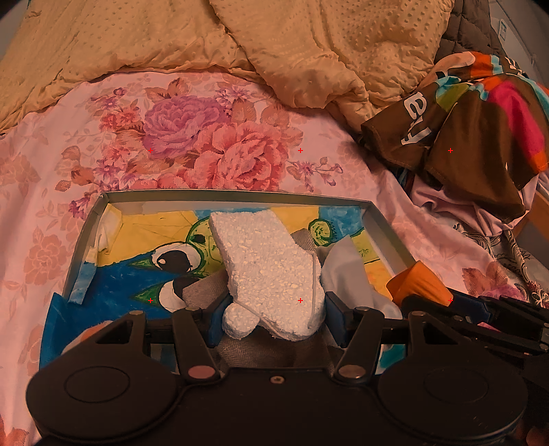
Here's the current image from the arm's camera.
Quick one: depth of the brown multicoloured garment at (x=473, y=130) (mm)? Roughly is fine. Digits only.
306
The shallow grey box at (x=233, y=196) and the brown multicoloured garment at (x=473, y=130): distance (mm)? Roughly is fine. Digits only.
400
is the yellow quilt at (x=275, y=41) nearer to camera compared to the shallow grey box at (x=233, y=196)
No.
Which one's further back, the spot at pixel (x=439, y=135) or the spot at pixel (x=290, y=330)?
spot at pixel (x=439, y=135)
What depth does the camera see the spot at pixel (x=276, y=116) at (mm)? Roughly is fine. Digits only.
400
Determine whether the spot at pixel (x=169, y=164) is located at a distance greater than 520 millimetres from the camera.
No.
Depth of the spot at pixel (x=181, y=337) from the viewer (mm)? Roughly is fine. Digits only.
77
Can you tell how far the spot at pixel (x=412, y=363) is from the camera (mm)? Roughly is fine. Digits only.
59
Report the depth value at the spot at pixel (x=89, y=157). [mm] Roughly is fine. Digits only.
257
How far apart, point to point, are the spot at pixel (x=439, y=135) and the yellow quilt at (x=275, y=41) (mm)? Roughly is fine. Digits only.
353
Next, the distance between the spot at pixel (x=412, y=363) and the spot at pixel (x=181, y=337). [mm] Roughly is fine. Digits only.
72
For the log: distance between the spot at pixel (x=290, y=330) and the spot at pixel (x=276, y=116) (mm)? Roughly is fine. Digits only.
372
